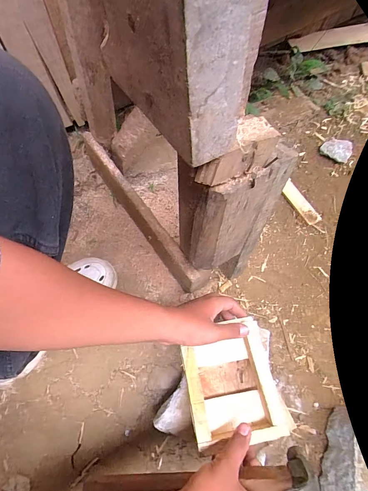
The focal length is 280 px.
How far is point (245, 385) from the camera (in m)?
0.39
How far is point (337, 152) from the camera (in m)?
0.76
